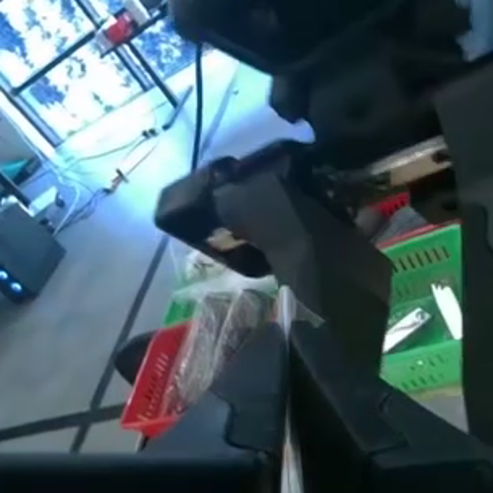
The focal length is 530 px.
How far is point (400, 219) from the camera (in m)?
0.464
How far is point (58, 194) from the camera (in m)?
4.513
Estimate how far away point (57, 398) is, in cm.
241.5
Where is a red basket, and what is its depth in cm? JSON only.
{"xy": [144, 419], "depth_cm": 47.7}
